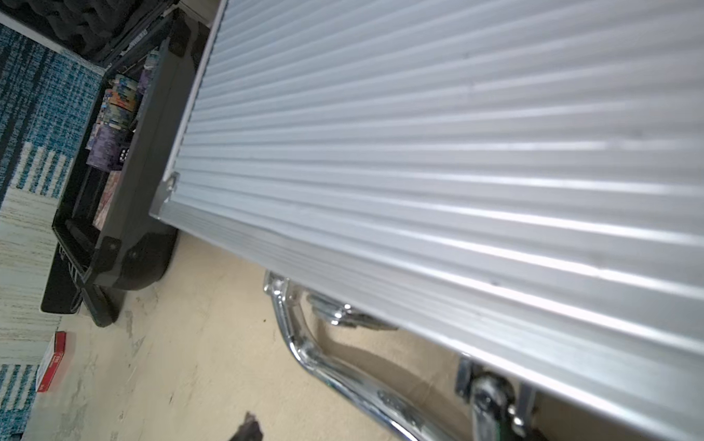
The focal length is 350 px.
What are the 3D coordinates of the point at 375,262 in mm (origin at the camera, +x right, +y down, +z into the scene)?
(5, 8, 73)

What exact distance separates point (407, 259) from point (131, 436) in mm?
312

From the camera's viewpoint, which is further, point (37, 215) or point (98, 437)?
point (37, 215)

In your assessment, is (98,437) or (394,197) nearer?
(394,197)

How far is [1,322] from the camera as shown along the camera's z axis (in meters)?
0.60

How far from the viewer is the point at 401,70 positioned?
0.09 meters

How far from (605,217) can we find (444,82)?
0.04 m

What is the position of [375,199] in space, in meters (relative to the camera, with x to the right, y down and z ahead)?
(0.006, -0.004, 0.079)

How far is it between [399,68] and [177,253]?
285 mm

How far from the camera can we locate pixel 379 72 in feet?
0.30

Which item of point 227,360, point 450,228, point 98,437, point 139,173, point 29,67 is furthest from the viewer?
point 29,67

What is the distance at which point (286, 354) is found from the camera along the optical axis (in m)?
0.17

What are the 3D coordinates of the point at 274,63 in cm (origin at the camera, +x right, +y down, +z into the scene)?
(-2.7, -5.2, 13.3)

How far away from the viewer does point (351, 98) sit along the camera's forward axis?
0.315 ft

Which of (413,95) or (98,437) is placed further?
(98,437)

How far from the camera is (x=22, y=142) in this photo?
0.61 metres

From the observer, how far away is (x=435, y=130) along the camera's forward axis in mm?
73

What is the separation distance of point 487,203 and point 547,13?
0.111ft

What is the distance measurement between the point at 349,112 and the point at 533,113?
49 mm

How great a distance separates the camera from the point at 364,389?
0.13m

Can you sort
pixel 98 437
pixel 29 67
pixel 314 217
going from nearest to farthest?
1. pixel 314 217
2. pixel 98 437
3. pixel 29 67

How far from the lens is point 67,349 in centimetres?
50.6

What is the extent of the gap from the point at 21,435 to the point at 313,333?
2.386 feet
